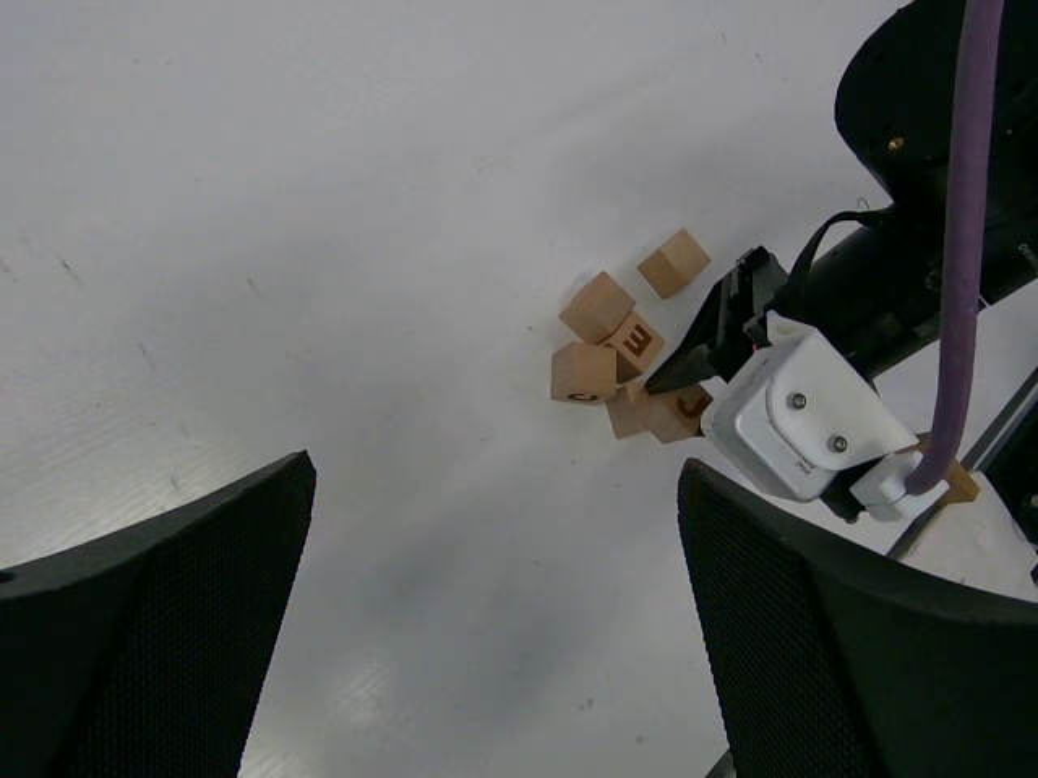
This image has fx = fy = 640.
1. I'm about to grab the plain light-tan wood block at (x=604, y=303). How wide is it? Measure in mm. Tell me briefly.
Width-wise, the plain light-tan wood block at (x=604, y=303) comes in at 40 millimetres.
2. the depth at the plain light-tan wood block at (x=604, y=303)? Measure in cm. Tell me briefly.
The distance between the lens and the plain light-tan wood block at (x=604, y=303) is 38.8 centimetres.
